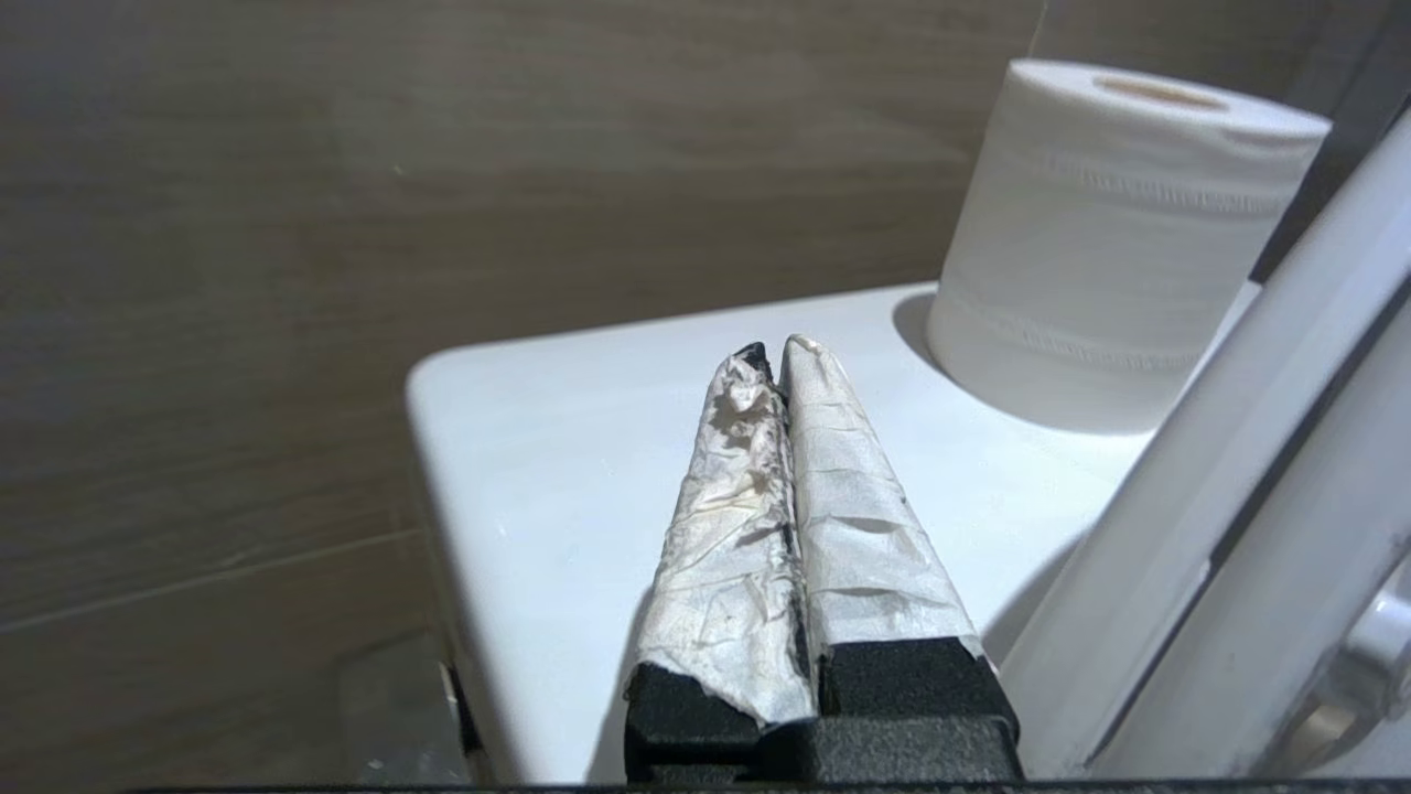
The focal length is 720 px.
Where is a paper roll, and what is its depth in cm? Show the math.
Location: (1139, 169)
Edges: (966, 202), (1238, 288)
Span in pixels = √((1238 - 966)² + (288 - 202)²) = 285 px
True span ≈ 8.4 cm
Depth = focal length · true span / span in pixels = 720 · 8.4 / 285 = 21.2 cm
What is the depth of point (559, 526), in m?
0.172
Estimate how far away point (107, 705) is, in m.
0.363
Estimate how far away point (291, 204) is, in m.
0.263
